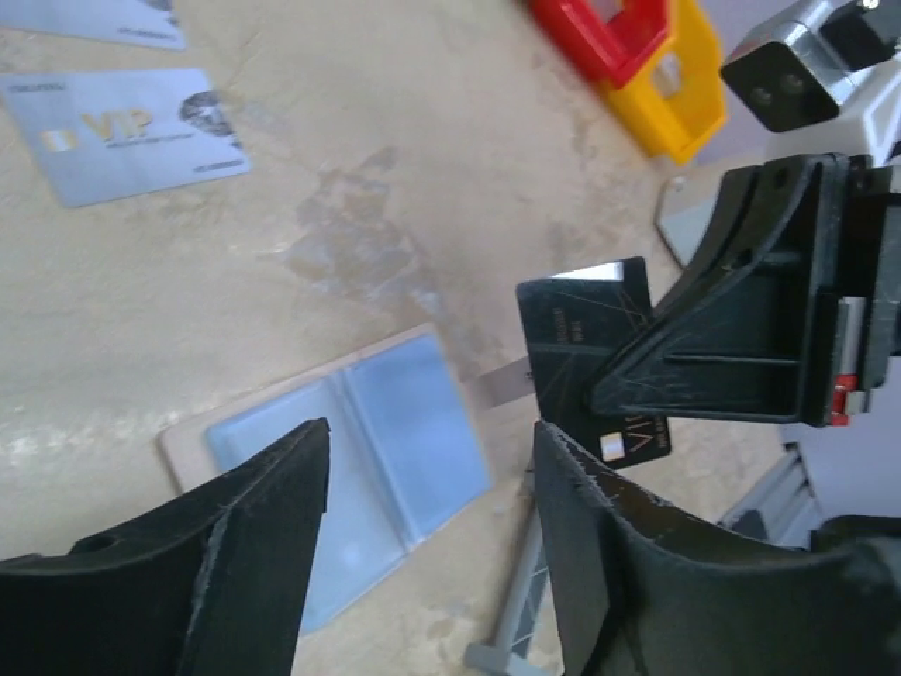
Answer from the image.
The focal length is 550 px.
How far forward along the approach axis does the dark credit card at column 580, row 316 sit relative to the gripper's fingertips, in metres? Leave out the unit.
0.071
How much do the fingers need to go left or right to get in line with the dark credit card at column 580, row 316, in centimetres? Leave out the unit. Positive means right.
5.6
